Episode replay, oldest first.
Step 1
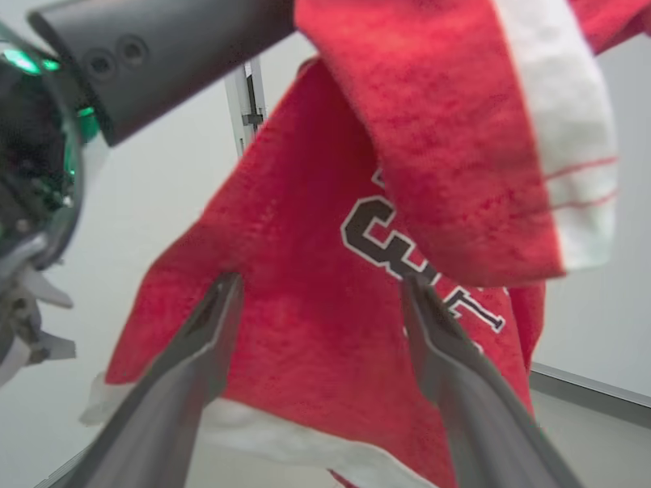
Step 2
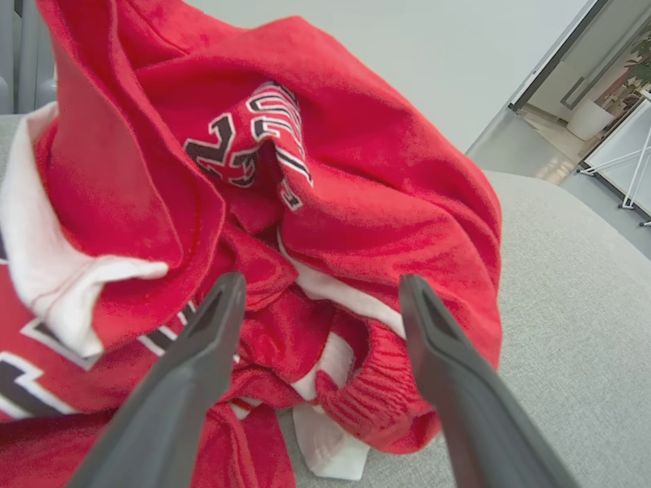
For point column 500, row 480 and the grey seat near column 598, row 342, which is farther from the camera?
the grey seat near column 598, row 342
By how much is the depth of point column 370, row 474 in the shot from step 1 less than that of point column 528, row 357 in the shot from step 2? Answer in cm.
16.5 centimeters
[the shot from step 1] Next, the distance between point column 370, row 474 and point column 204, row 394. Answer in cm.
8.9 centimeters
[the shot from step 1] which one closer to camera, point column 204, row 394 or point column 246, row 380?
point column 204, row 394
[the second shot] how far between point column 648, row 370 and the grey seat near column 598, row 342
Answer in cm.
7.2 centimeters
